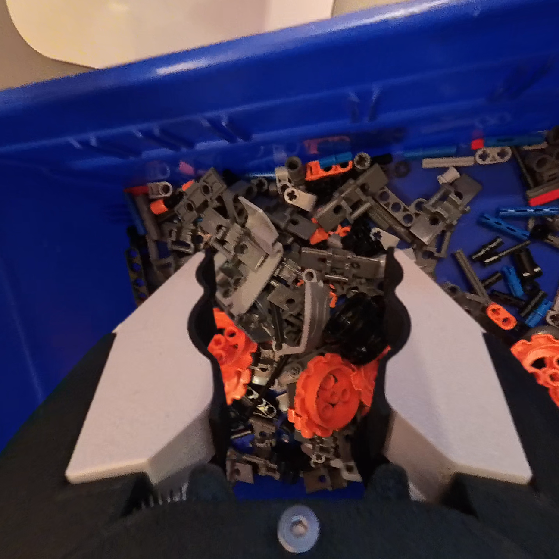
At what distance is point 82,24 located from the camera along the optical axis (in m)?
0.19

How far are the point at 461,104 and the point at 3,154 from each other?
16.4 cm

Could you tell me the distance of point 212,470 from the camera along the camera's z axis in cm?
6.0

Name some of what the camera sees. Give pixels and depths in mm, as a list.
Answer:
- blue bin (67, 232): 165 mm

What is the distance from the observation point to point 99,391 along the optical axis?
0.08 meters

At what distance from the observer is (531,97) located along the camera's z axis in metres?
0.11

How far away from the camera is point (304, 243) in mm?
181

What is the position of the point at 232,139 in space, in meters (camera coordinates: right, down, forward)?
(-0.017, -0.052, 0.133)

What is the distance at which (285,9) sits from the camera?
0.551 ft

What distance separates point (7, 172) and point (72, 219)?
3.0 centimetres

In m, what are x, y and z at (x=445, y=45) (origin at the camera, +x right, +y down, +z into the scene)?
(0.040, -0.056, 0.082)

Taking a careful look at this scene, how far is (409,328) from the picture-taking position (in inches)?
3.50

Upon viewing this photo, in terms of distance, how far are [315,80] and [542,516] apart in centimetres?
10.5

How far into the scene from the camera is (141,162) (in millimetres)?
151
